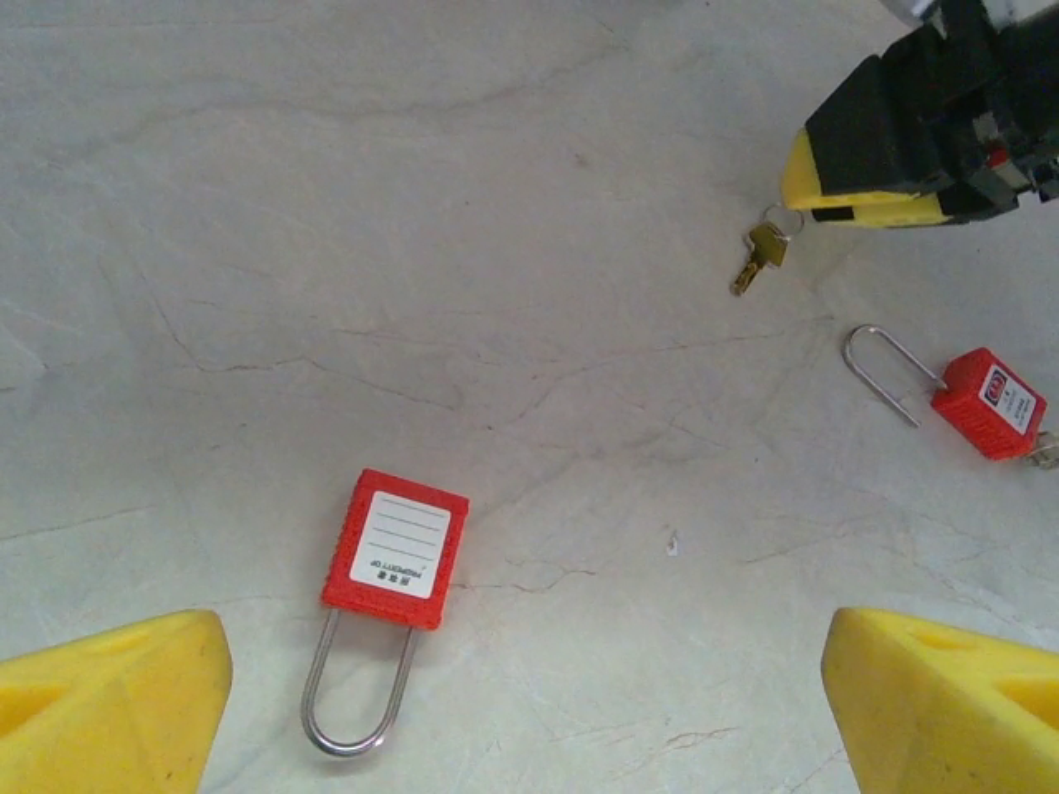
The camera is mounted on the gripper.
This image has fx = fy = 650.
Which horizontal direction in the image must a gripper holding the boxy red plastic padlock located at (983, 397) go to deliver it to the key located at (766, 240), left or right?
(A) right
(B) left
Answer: B
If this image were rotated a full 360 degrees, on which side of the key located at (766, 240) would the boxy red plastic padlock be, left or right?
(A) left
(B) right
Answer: B
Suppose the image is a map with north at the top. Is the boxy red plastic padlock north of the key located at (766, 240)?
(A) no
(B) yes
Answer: A
